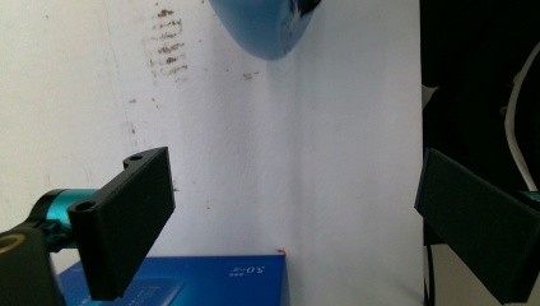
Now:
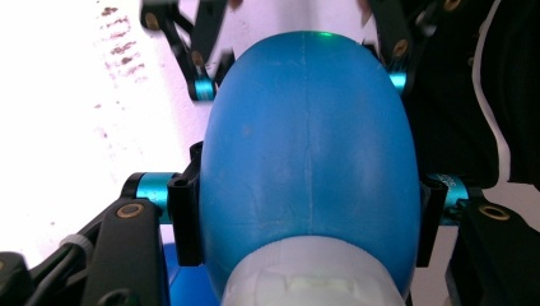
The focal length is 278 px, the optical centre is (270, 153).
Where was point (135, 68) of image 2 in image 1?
[178, 68]
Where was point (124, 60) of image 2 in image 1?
[168, 60]
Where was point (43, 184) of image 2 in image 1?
[59, 174]
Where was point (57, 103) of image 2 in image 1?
[94, 94]
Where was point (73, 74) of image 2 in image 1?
[116, 67]
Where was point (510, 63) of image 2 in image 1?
out of view
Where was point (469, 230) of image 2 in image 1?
on the gripper
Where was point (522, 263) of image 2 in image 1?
on the gripper
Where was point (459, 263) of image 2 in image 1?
on the gripper
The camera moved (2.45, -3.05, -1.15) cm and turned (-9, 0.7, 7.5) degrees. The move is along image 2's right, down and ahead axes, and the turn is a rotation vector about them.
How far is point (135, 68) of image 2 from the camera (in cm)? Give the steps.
Same point in image 1: (178, 68)
Lens distortion: small
With the camera's turn undone = (178, 68) rotated by (9, -0.7, -7.5) degrees = (155, 31)
Shift in y = 31 - 68 = -37 px
Pixels from centre = 31 - 153 = -122 px
Depth = (focal length * move down - pixels from centre * move ahead) / shift = (278 * (-3.05) - (-122) * (-1.15)) / (-37) = (-847.9 - 140.3) / (-37) = -988.2 / (-37) = 26.7 cm
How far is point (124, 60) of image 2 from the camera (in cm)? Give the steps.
Same point in image 1: (168, 60)
Lens distortion: small
With the camera's turn undone = (168, 60) rotated by (9, -0.7, -7.5) degrees = (142, 24)
Shift in y = 24 - 60 = -36 px
Pixels from centre = 24 - 153 = -129 px
Depth = (focal length * move down - pixels from centre * move ahead) / shift = (278 * (-3.05) - (-129) * (-1.15)) / (-36) = (-847.9 - 148.35) / (-36) = -996.25 / (-36) = 27.7 cm
